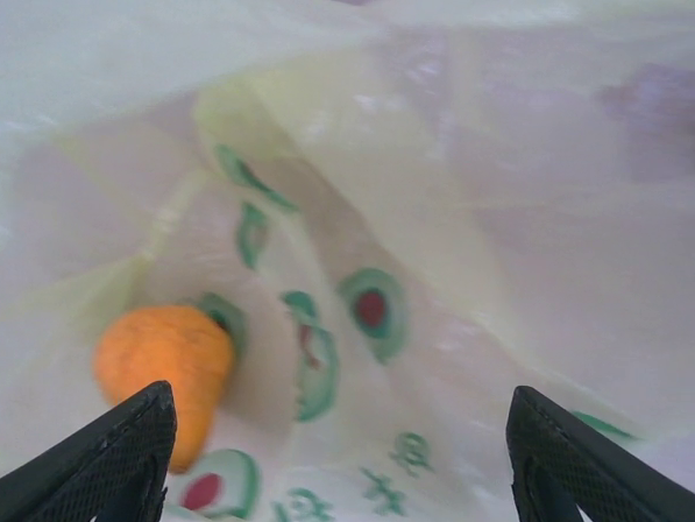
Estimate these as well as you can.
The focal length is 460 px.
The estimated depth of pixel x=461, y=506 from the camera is 22.4 centimetres.
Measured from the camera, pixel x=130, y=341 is 22.9 centimetres away.
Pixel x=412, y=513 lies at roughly 22.8 centimetres from the camera.
